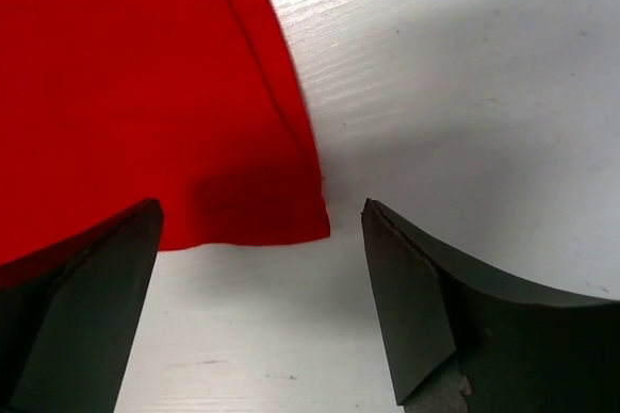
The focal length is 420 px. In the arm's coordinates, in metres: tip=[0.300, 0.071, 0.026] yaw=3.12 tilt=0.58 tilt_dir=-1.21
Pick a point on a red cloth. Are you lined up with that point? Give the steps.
Red cloth: pixel (116, 69)
Spot straight below the gripper: (272, 193)
Gap right in the image ≈ -0.062 m
Gap up in the image ≈ 0.046 m
Image right, in the arm's axes = (cos(yaw), sin(yaw)) = (cos(3.12), sin(3.12)) = (-1.000, 0.022)
Image up, in the arm's axes = (-sin(yaw), cos(yaw)) = (-0.022, -1.000)
Move = gap right × image right + gap up × image up = -0.062 × (-1.000, 0.022) + 0.046 × (-0.022, -1.000) = (0.061, -0.047) m
New position = tip + move = (0.300, 0.071) + (0.061, -0.047) = (0.361, 0.024) m
Distance to move = √(0.061² + (-0.047)²) = 0.077 m
Lined up (within 0.02 m)? 0.077 ≥ 0.02, so no
